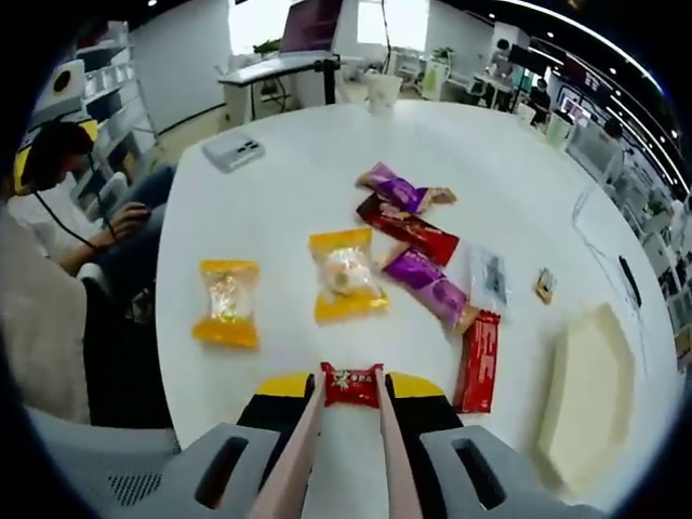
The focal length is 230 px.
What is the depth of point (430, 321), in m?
0.162
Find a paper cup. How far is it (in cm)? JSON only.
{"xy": [383, 89], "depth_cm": 34.6}
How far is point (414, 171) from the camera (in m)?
0.267
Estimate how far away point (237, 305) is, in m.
0.154
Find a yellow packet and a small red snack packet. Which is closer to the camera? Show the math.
Yellow packet: pixel (229, 278), depth ≈ 16.2 cm
Small red snack packet: pixel (383, 215), depth ≈ 20.2 cm
Depths: 16.2 < 20.2
Closer to the camera: yellow packet
